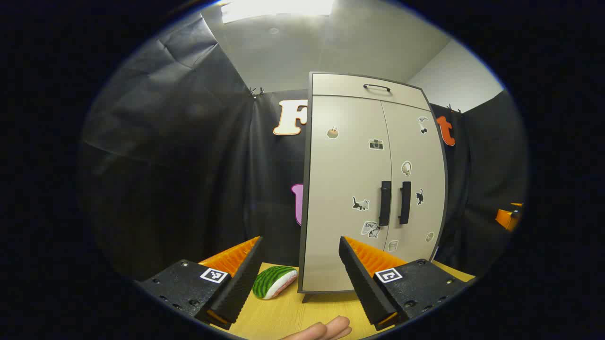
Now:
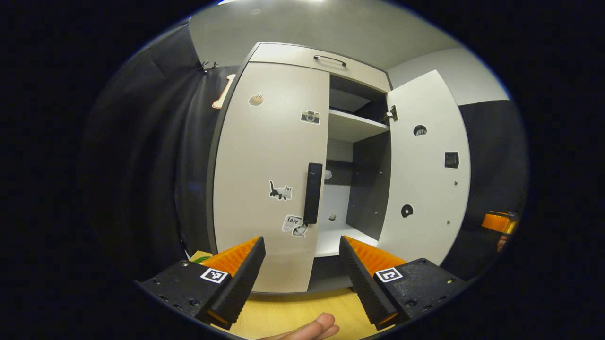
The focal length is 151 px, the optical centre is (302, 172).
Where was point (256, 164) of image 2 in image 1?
[342, 184]
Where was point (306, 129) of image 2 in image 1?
[374, 154]
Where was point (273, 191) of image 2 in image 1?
[355, 204]
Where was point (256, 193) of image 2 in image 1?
[342, 207]
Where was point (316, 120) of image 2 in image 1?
[381, 146]
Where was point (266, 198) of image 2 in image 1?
[350, 210]
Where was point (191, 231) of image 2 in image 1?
hidden
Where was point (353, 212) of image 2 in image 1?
hidden
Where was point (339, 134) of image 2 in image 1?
hidden
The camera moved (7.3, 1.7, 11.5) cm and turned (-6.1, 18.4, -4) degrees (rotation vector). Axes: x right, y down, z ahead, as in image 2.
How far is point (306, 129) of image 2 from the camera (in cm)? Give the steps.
In image 1: (374, 154)
Lens distortion: too large to triangulate
Depth ≈ 34.3 cm
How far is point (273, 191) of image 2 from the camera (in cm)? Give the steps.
In image 1: (355, 204)
Lens distortion: too large to triangulate
Depth ≈ 32.3 cm
